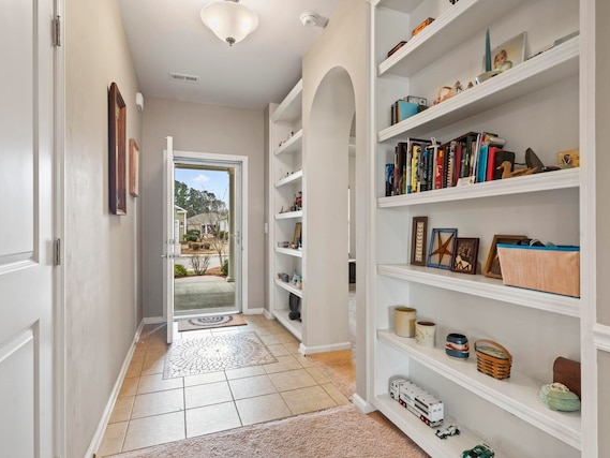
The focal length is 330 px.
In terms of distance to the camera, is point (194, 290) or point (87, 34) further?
point (194, 290)

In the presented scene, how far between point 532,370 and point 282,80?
337 centimetres

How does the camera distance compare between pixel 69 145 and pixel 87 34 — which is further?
pixel 87 34

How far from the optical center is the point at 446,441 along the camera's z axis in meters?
1.62

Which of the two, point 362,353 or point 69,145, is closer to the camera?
point 69,145

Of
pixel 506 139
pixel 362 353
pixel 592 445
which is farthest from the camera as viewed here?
pixel 362 353

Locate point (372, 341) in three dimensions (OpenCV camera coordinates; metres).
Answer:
(0.42, 0.70, 2.04)

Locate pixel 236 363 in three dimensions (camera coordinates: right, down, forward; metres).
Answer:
(-0.59, 1.15, 2.80)

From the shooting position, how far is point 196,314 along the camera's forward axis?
4.31 meters

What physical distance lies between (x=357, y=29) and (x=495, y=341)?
6.73 feet

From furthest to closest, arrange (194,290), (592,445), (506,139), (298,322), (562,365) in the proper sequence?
(194,290), (298,322), (506,139), (562,365), (592,445)

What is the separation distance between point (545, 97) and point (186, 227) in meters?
3.96

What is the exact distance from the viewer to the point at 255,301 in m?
4.44

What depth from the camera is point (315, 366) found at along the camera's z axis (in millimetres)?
2754

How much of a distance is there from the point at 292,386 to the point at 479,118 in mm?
2098

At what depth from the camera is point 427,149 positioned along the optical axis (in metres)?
1.75

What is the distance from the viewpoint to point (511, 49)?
1.42 metres

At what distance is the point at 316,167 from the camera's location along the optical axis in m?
3.00

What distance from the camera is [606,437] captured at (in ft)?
3.13

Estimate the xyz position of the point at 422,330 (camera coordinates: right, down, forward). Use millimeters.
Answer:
(643, 556, 1789)

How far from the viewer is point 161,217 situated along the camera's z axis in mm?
4106

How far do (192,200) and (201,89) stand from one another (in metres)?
1.37

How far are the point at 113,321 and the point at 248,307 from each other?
2.23 meters
